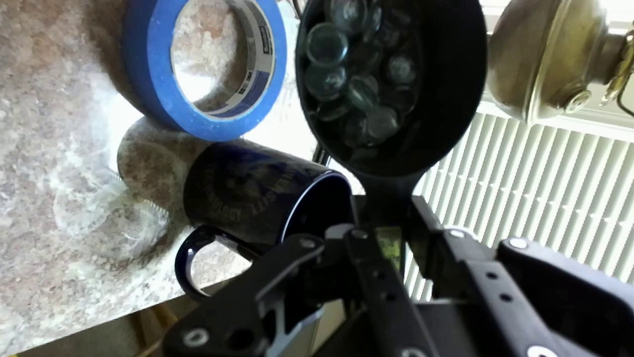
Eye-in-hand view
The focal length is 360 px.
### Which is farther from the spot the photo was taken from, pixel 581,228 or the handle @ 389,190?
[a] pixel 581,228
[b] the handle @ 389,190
a

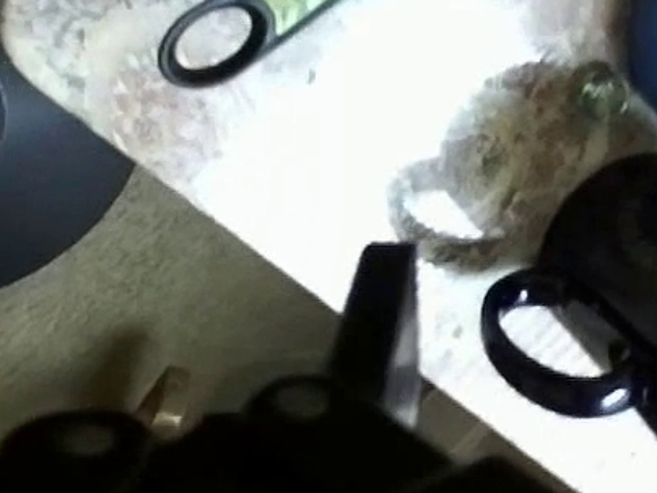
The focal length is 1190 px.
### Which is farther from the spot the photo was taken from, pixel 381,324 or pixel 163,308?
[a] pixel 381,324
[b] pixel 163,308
b

